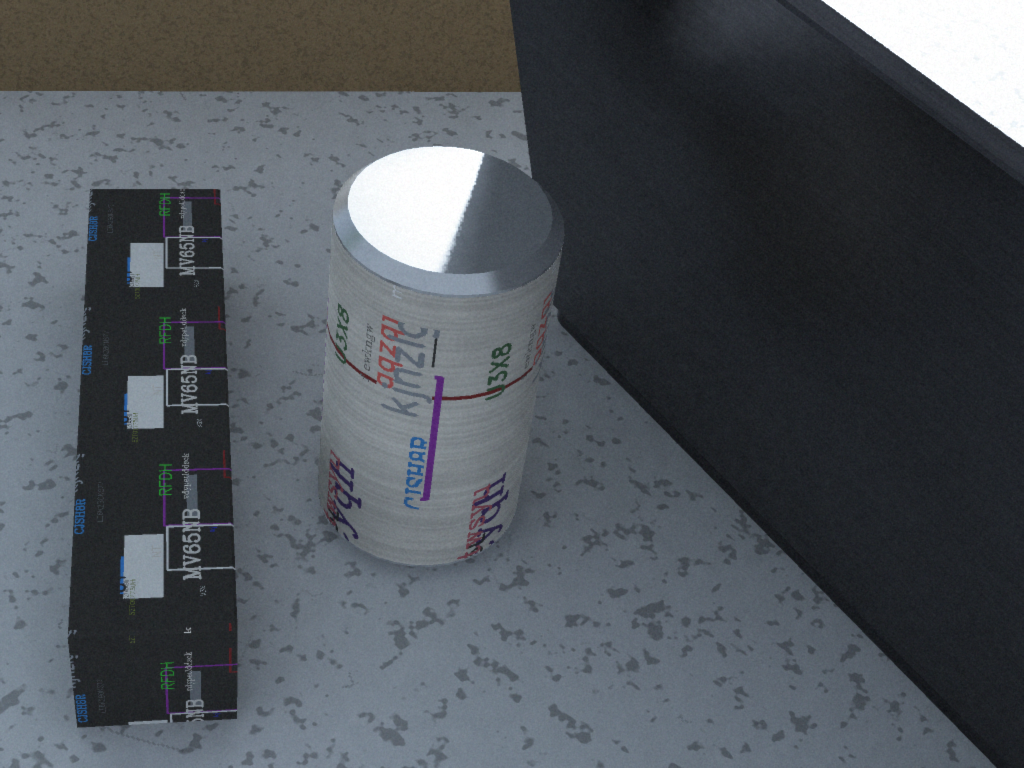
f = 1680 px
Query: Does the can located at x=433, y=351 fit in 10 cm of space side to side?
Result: yes
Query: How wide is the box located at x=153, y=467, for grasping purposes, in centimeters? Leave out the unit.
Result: 4.5
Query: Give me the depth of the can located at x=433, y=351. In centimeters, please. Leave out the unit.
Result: 46.6
